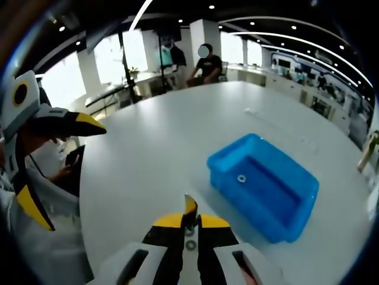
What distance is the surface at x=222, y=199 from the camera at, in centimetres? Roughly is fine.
about 19 centimetres
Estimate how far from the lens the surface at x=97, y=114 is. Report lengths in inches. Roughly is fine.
about 110 inches
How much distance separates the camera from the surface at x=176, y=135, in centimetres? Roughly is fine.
about 33 centimetres
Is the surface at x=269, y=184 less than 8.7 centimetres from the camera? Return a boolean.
false
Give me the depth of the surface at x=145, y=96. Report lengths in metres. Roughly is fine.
about 2.46 metres
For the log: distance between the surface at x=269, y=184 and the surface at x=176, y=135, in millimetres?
about 253 millimetres
